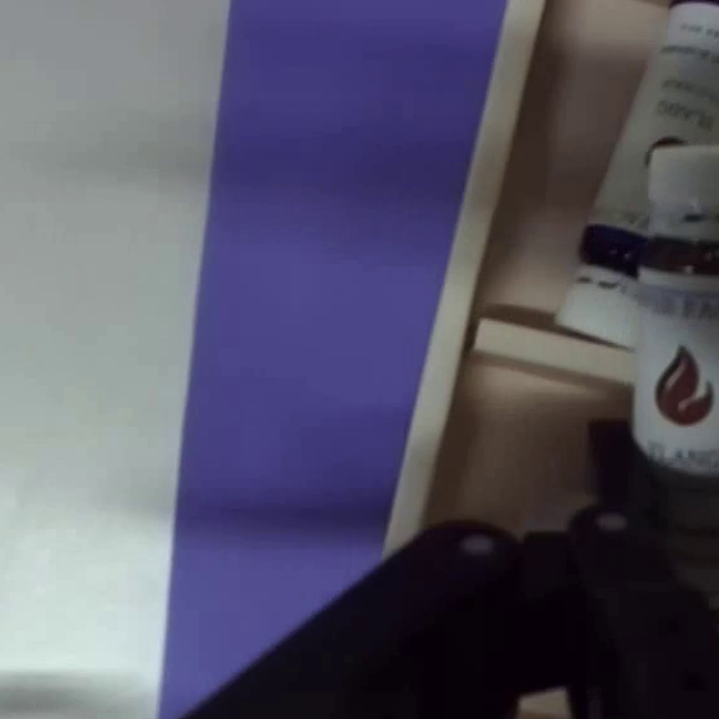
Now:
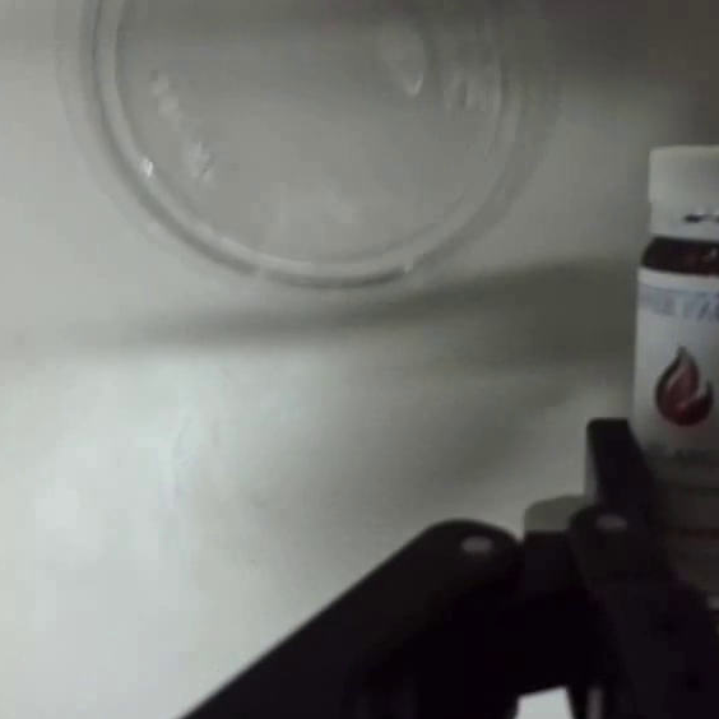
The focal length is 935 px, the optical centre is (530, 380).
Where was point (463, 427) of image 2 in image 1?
out of view
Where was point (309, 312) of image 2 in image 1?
out of view
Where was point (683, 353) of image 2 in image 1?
moved
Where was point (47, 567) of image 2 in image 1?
out of view
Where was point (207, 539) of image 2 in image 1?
out of view
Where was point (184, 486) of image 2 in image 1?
out of view
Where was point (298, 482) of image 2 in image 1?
out of view
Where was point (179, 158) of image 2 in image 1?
out of view
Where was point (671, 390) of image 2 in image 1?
moved
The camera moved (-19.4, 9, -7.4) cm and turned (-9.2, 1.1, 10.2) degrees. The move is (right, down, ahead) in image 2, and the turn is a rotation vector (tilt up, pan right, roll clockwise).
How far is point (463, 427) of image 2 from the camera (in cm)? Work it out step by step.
Same point in image 1: out of view, so can't triangulate
Depth: about 26.5 cm
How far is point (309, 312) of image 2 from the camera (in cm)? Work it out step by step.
Same point in image 1: out of view, so can't triangulate
Depth: about 25.4 cm
